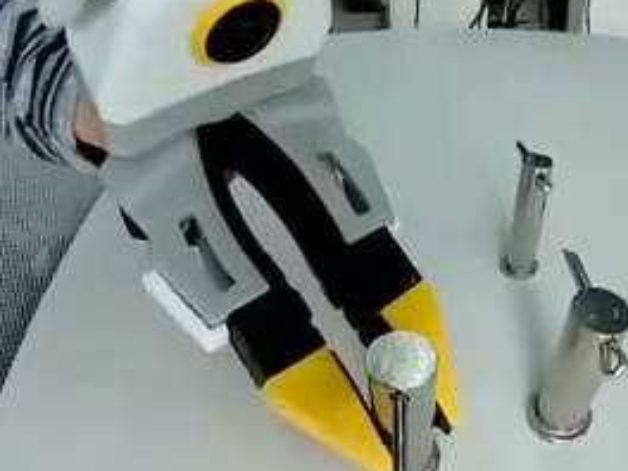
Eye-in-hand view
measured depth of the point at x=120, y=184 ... 6 inches.
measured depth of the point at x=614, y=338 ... 5 inches.
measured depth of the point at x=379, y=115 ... 15 inches.
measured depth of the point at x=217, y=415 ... 8 inches.
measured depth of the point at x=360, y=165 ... 7 inches.
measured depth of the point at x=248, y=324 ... 6 inches.
